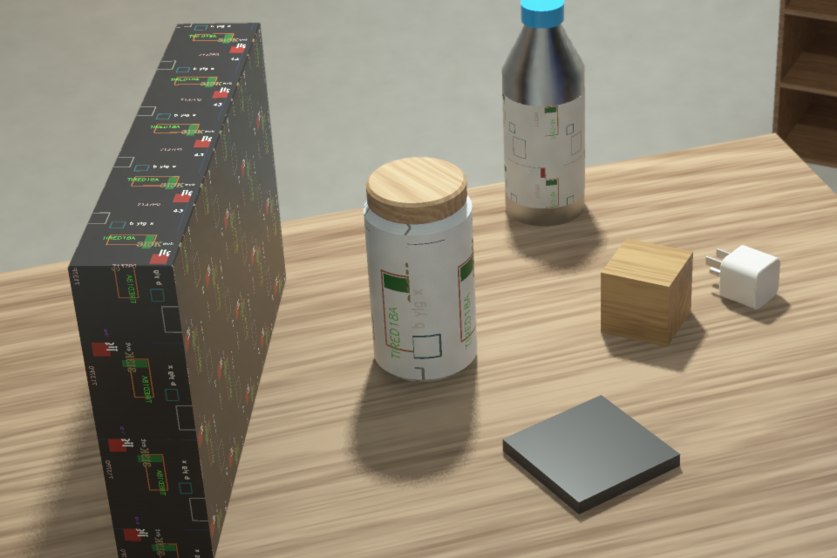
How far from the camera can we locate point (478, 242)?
1326 millimetres

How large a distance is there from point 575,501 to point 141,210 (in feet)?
0.983

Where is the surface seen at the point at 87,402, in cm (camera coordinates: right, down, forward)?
(-21.3, 7.9, 118.0)

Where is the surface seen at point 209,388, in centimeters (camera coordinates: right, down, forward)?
(-11.7, 6.1, 102.9)

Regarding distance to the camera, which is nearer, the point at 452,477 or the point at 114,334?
the point at 114,334

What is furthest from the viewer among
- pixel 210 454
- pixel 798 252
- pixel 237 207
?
pixel 798 252

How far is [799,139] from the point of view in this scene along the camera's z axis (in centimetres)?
326.9

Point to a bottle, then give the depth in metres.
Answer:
[544,119], 1.295 metres

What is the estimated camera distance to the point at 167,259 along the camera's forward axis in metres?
0.943

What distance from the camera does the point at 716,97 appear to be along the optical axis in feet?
11.299

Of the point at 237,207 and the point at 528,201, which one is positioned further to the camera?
the point at 528,201

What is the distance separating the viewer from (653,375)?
1175mm

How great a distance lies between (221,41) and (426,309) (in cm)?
21.7

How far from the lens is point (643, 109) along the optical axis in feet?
11.207

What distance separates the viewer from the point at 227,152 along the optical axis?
108.3 cm

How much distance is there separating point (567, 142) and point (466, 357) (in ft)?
0.689

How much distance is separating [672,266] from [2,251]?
81.79 inches

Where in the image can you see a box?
(182, 291)

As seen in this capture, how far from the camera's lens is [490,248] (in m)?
1.319
